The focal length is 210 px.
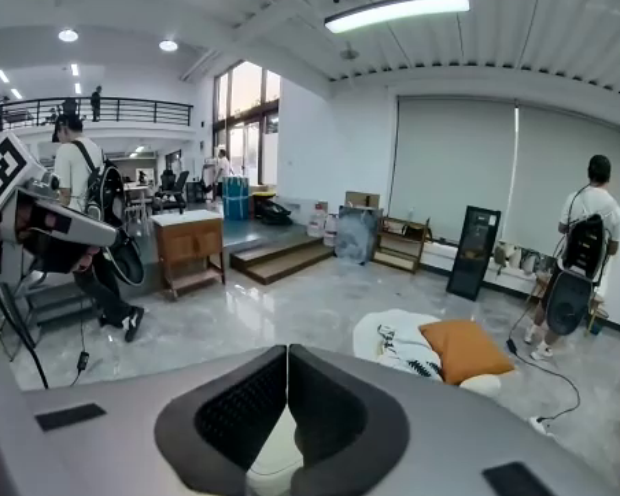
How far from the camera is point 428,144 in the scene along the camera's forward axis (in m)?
2.765

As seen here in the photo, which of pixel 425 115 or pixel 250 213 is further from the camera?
pixel 250 213

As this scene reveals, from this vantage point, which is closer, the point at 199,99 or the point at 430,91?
the point at 430,91

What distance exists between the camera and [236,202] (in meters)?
4.085

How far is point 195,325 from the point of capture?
1480mm

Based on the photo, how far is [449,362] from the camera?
3.000 feet

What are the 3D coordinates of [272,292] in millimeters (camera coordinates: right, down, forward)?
(-389, 465, 2112)

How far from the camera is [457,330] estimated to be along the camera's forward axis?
43.78 inches

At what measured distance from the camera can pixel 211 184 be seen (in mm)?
6555

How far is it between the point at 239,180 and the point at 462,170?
3878 millimetres

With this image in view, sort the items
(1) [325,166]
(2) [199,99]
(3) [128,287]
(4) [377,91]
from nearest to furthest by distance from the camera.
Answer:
(3) [128,287], (4) [377,91], (1) [325,166], (2) [199,99]

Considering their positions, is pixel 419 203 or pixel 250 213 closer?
pixel 419 203

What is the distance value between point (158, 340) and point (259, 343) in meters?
0.779

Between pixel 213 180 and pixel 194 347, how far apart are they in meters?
6.548

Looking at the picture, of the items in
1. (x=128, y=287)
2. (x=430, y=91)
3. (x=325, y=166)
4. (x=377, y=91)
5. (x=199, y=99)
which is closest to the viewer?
(x=128, y=287)

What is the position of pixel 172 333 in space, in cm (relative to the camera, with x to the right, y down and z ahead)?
(-105.4, 66.7, 134.2)

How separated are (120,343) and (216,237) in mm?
1255

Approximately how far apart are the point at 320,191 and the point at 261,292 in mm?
2429

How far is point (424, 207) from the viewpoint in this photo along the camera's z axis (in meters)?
3.007

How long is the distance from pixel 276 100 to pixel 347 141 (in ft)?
7.927

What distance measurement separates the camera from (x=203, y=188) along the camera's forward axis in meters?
6.550

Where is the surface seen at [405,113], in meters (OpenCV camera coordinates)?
(1.530, -2.114, 2.846)

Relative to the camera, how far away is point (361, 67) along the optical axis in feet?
8.548
